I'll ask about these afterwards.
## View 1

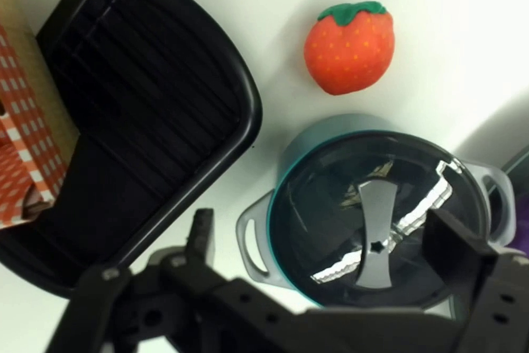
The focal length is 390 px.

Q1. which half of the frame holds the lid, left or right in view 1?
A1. Right

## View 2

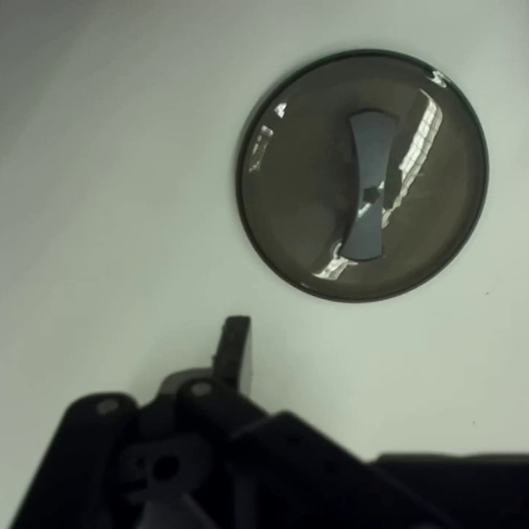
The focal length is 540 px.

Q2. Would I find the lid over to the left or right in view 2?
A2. Right

